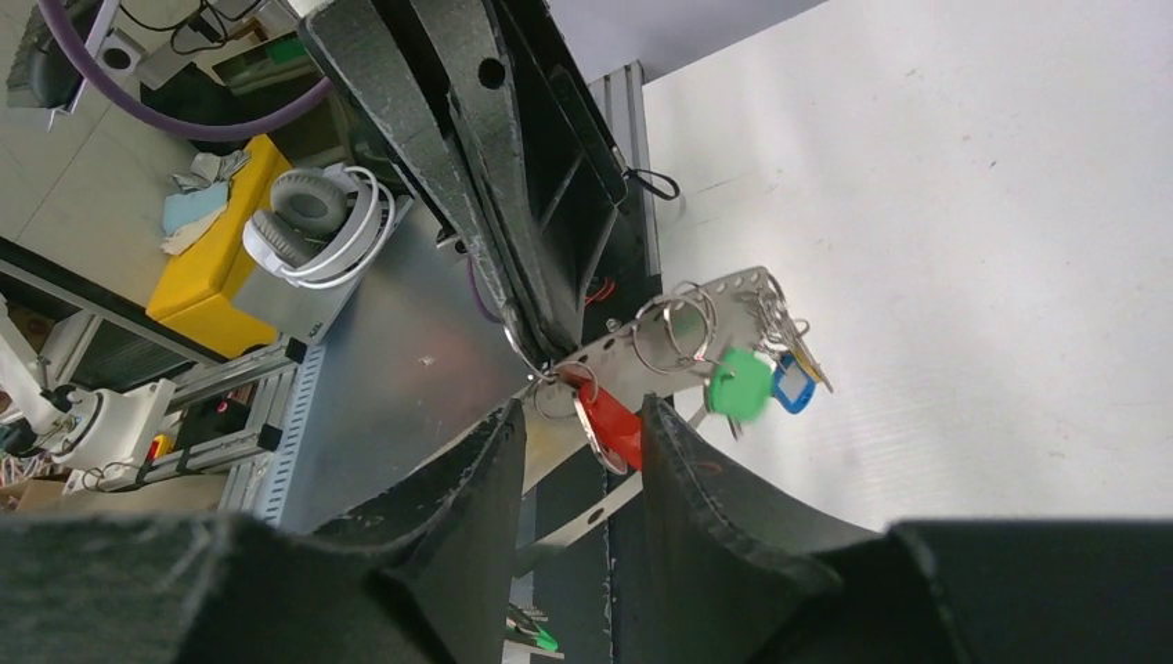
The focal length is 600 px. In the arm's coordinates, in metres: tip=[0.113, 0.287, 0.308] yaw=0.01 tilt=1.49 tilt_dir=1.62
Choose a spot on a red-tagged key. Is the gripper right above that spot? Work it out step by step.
Red-tagged key: pixel (617, 425)
Spot straight below the gripper: (596, 420)
Offset right in the image ≈ 0.004 m
Offset up in the image ≈ -0.002 m
Image right, in the arm's axes = (cos(yaw), sin(yaw)) = (cos(0.01), sin(0.01)) = (1.000, 0.010)
Image up, in the arm's axes = (-sin(yaw), cos(yaw)) = (-0.010, 1.000)
Move = offset right · image right + offset up · image up = 0.004 · (1.000, 0.010) + (-0.002) · (-0.010, 1.000) = (0.004, -0.002) m
Goal = tip + move = (0.113, 0.287) + (0.004, -0.002) = (0.117, 0.285) m
Length of the move = √(0.004² + (-0.002)²) = 0.004 m
Lined up (within 0.02 m)? 0.004 < 0.02, so yes
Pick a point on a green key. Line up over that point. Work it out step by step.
Green key: pixel (739, 383)
Spot straight below the gripper: (596, 420)
Offset right in the image ≈ 0.031 m
Offset up in the image ≈ 0.017 m
Image right, in the arm's axes = (cos(yaw), sin(yaw)) = (cos(0.01), sin(0.01)) = (1.000, 0.010)
Image up, in the arm's axes = (-sin(yaw), cos(yaw)) = (-0.010, 1.000)
Move = offset right · image right + offset up · image up = 0.031 · (1.000, 0.010) + 0.017 · (-0.010, 1.000) = (0.031, 0.017) m
Goal = tip + move = (0.113, 0.287) + (0.031, 0.017) = (0.144, 0.304) m
Length of the move = √(0.031² + 0.017²) = 0.035 m
Already lined up (within 0.02 m)? 0.035 ≥ 0.02, so no
